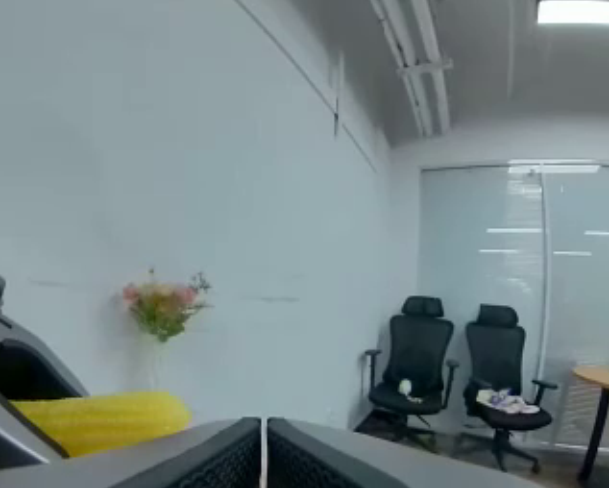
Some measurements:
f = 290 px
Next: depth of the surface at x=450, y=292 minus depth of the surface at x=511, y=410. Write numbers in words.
eighty centimetres
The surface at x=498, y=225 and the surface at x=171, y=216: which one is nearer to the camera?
the surface at x=171, y=216
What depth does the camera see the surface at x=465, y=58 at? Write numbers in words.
two hundred forty-four centimetres
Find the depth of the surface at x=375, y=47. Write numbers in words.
two hundred thirty-seven centimetres
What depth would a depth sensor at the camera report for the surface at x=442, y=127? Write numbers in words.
two hundred fifty centimetres
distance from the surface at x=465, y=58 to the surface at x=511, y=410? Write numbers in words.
two hundred ninety-nine centimetres
